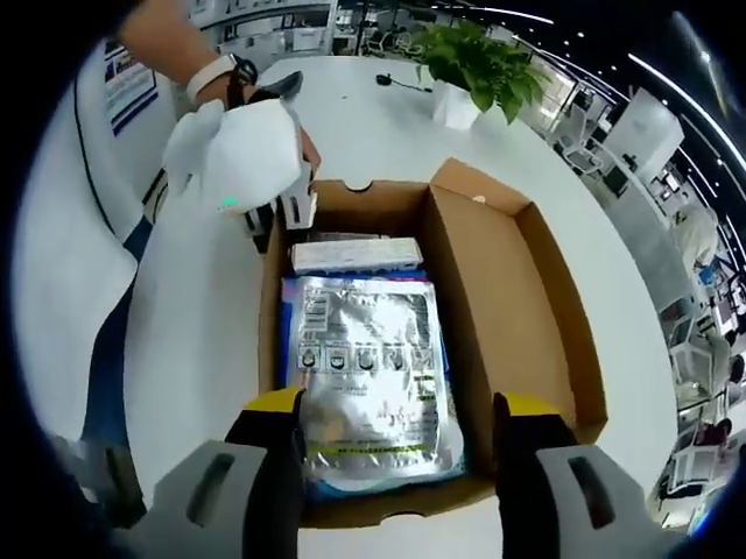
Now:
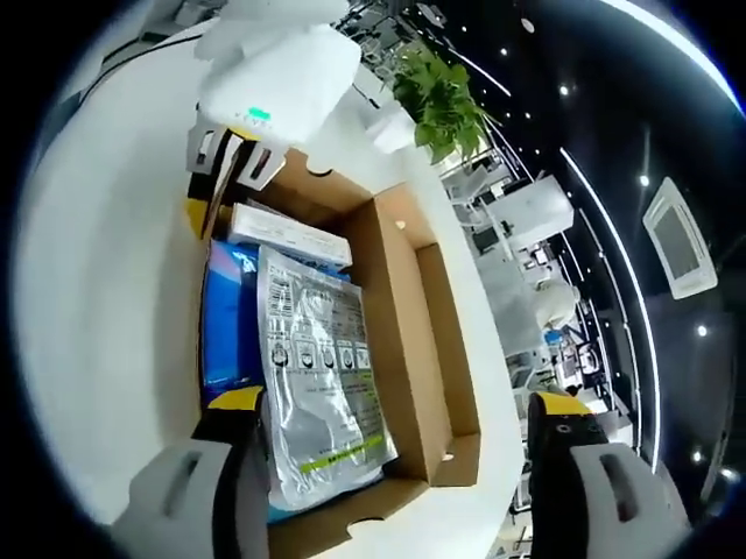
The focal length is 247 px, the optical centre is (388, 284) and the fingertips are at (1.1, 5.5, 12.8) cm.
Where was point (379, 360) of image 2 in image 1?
[459, 351]
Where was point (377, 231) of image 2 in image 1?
[439, 218]
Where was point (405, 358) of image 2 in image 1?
[480, 345]
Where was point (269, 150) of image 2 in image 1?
[293, 196]
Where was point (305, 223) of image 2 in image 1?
[382, 233]
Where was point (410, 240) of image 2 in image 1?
[501, 209]
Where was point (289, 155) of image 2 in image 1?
[319, 188]
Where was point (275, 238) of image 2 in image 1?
[332, 261]
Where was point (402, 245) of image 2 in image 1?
[489, 218]
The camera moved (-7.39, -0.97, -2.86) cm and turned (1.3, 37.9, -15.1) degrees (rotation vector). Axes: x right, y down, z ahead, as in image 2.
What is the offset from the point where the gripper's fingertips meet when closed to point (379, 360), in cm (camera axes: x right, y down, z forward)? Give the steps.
Same point in image 1: (459, 351)
Lens distortion: small
Without the rotation = (459, 351) rotated by (-1.3, -37.9, 15.1) degrees = (268, 356)
Shift in x = 268 - 379 = -111 px
Pixels from centre = 268 - 388 = -120 px
Depth = (focal length * move right - pixels from centre * move ahead) / shift = (247 * (-7.39) - (-120) * (-2.86)) / (-111) = (-1825.33 - 343.2) / (-111) = -2168.53 / (-111) = 19.5 cm
Right of the camera ~ -0.7 cm
Down from the camera ~ 6.2 cm
From the fingertips = (right, down, depth) - fingertips = (-0.7, 6.2, 19.5) - (1.1, 5.5, 12.8) = (-1.8, 0.7, 6.7) cm
Would closing now pinch that exact spot? no
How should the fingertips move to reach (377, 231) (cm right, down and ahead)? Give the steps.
Same point in image 1: (439, 218)
Lens distortion: small
Without the rotation = (439, 218) rotated by (-1.3, -37.9, 15.1) degrees = (286, 213)
Shift in x = 286 - 377 = -91 px
Pixels from centre = 286 - 388 = -102 px
Depth = (focal length * move right - pixels from centre * move ahead) / shift = (247 * (-7.39) - (-102) * (-2.86)) / (-91) = (-1825.33 - 291.72) / (-91) = -2117.05 / (-91) = 23.3 cm
Right of the camera = (x - centre x) * depth / focal length = (377 - 388) * 23.3 / 247 = -1.0 cm
Down from the camera = (y - centre y) * depth / focal length = (231 - 284) * 23.3 / 247 = -5.0 cm
From the fingertips = (right, down, depth) - fingertips = (-1.0, -5.0, 23.3) - (1.1, 5.5, 12.8) = (-2.1, -10.5, 10.5) cm
Would closing now pinch that exact spot? no
